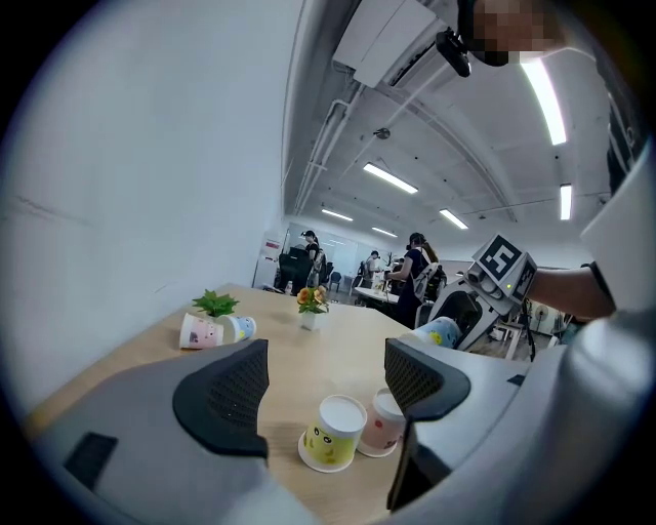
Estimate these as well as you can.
(1) Quick one: depth of the surface at column 440, row 143? I need it in metres. A rough figure will do. Number only.
Solution: 2.09
(2) So how far is the surface at column 440, row 143 from the surface at column 190, row 231? I need it in metres. A rough figure will do. Number only.
Solution: 3.76
(3) I'd like the distance from the camera to the surface at column 190, row 231. I need it in metres. A rough figure will do. Number only.
Solution: 0.41
(4) Who's closer to the camera, the surface at column 351, row 154 or the surface at column 220, row 159?
Solution: surface at column 220, row 159
(5) Estimate the real-world distance between the surface at column 314, row 218 and the surface at column 208, row 253. I need it in metres. A rough figure will do. Number only.
Solution: 4.64
(6) Compute the depth of the surface at column 245, row 235 in camera coordinates. I need it in metres. A rough figure will do. Number only.
Solution: 1.18
(7) the surface at column 208, row 253 or the surface at column 314, row 218 nearer to camera
Solution: surface at column 208, row 253
(8) Compute the norm of the vector from the surface at column 351, row 154 to the surface at column 245, row 235. I need it in metres. A rough figure will do. Number only.
Solution: 3.27
